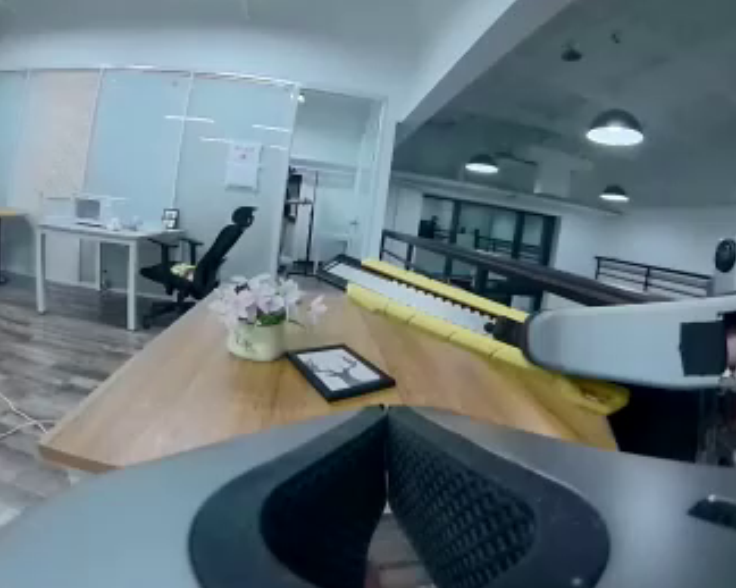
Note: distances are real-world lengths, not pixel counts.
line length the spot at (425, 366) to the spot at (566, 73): 4.31 m
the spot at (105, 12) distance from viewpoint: 2.56 m
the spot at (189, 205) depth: 3.28 m
